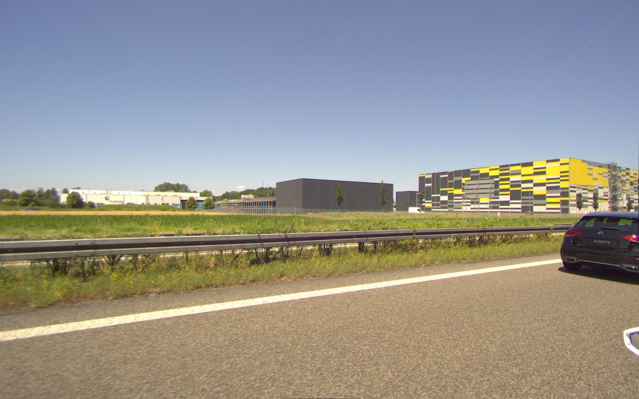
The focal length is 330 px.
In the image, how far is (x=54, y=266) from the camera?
6764 mm

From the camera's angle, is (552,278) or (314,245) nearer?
(552,278)

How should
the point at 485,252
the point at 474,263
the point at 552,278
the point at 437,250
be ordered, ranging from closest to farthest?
the point at 552,278 → the point at 474,263 → the point at 437,250 → the point at 485,252

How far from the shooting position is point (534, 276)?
22.6ft

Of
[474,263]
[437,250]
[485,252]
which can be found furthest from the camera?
[485,252]

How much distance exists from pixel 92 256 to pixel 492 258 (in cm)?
948

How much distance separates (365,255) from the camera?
329 inches

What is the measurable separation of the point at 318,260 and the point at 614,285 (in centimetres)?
549

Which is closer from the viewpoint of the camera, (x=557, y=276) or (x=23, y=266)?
(x=23, y=266)

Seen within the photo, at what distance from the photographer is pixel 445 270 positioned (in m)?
7.23

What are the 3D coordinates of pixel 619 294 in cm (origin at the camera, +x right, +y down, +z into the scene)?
(511, 153, 563)

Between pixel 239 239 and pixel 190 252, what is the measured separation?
1.05 metres

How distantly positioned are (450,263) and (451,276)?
1453 millimetres

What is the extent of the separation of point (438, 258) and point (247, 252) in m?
4.98

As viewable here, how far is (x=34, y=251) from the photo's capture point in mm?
5501

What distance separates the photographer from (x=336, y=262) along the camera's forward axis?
7.57m

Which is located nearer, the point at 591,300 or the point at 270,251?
the point at 591,300

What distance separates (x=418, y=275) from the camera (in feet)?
21.9

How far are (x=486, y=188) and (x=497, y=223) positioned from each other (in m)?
36.1

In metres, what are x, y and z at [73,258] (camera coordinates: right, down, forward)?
(-4.67, 1.02, 6.16)

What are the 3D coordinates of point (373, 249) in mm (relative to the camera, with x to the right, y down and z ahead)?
(1551, 1362, 9756)

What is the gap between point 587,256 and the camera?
5524 mm

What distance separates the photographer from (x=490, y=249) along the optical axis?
10460mm
